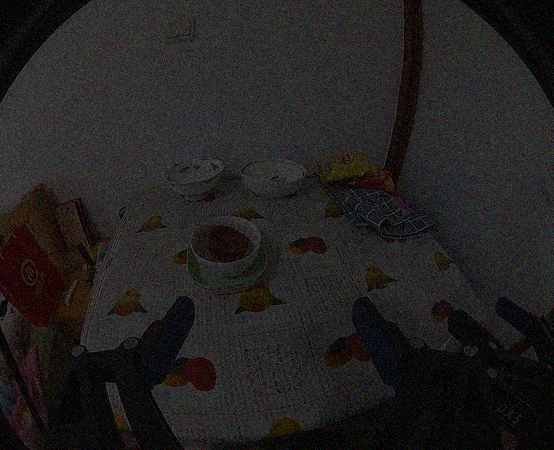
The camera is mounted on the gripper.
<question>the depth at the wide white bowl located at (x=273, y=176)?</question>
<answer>67.6 cm.</answer>
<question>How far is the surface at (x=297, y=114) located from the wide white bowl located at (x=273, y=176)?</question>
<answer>23.3 cm.</answer>
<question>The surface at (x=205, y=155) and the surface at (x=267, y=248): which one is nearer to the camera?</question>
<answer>The surface at (x=267, y=248).</answer>
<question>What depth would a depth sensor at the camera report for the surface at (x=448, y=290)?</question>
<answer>37.1 cm.</answer>
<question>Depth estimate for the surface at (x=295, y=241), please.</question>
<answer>47.3 cm.</answer>
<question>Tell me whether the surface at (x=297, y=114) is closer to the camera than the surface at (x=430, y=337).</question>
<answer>No.</answer>
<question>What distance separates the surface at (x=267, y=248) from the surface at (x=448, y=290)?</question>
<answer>44.9 cm.</answer>
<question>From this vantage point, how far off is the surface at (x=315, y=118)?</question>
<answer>63.1 cm.</answer>
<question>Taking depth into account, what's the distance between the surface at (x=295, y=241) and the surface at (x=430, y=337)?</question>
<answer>35.6 cm.</answer>
